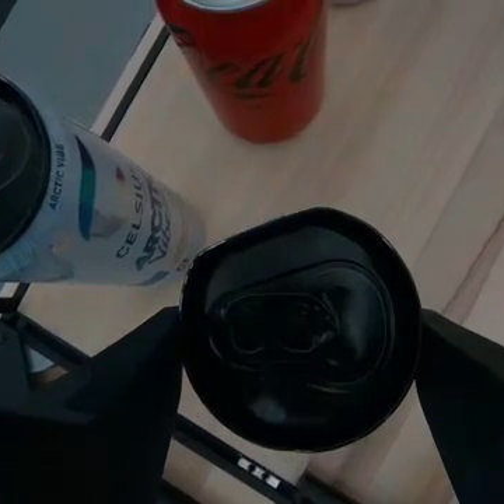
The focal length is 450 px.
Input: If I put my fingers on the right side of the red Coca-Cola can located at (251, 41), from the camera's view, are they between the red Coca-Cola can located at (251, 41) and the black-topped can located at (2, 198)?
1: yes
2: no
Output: 2
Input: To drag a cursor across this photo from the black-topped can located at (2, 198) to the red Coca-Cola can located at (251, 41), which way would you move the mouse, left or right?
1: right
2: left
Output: 1
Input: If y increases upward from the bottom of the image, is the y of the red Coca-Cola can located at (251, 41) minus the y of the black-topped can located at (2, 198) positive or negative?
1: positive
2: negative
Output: 1
